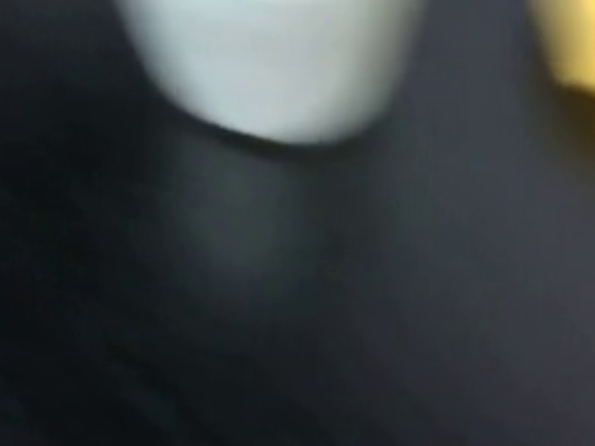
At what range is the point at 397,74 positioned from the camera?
396mm

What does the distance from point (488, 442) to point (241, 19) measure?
12.3 centimetres

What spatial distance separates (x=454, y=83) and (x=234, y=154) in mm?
66

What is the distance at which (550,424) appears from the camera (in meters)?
0.354

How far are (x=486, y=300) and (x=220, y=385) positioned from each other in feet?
0.240

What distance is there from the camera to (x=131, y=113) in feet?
1.280

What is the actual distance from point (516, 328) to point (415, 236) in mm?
36

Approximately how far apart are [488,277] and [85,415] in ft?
0.367

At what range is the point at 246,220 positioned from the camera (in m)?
0.376

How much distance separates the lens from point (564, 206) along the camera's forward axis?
38.0 centimetres

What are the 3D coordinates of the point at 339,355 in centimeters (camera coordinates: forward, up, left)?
(36.1, -3.5, -1.1)

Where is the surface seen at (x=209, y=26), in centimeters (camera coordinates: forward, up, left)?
(32.6, 4.7, 2.1)

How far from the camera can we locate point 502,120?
0.391 meters

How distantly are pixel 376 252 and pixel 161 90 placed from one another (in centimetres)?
7.8

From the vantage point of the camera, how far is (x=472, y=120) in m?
0.391

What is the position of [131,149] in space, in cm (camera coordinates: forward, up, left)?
(38.5, 2.1, 4.6)

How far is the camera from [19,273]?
0.369m

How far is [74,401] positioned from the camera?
354 mm
